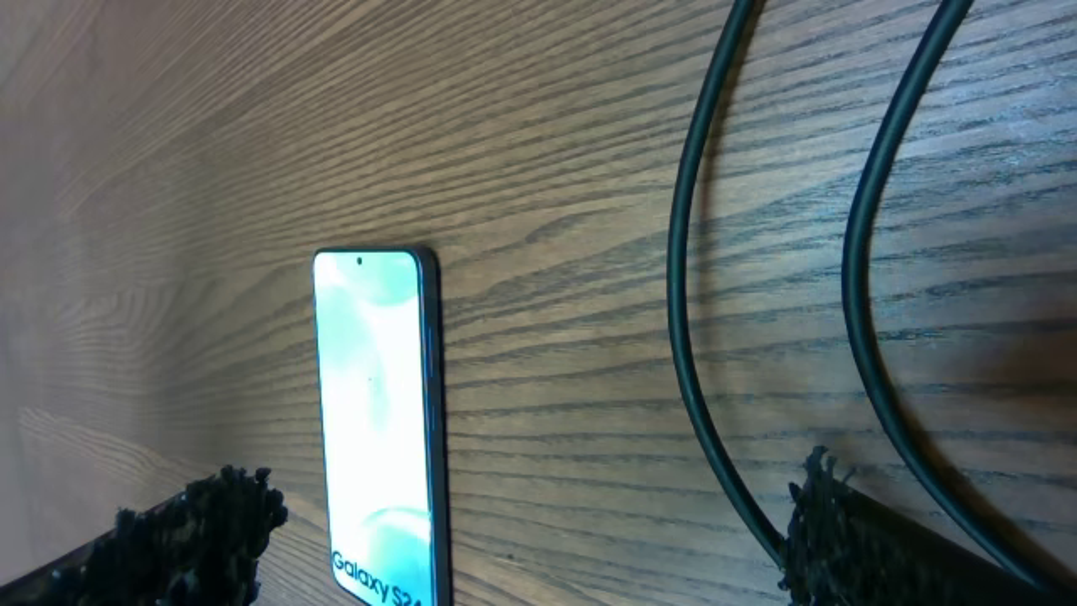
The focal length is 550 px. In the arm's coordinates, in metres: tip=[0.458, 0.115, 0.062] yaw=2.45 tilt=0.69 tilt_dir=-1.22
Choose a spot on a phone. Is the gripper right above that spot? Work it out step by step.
Phone: at (379, 419)
Going straight down, the gripper lands at: (683, 406)
Offset right in the picture ≈ -0.125 m
Offset up in the picture ≈ -0.027 m
Picture right, in the arm's axes = (cos(yaw), sin(yaw)) = (cos(2.45), sin(2.45)) = (-0.770, 0.638)
Picture up, in the arm's axes = (-sin(yaw), cos(yaw)) = (-0.638, -0.770)
Move = offset right * picture right + offset up * picture up = -0.125 * (-0.770, 0.638) + (-0.027) * (-0.638, -0.770) = (0.113, -0.059) m
Target = tip + move = (0.458, 0.115) + (0.113, -0.059) = (0.571, 0.056) m
Length of the move = sqrt(0.113^2 + (-0.059)^2) = 0.127 m
Lined up (within 0.02 m)? 0.127 >= 0.02, so no
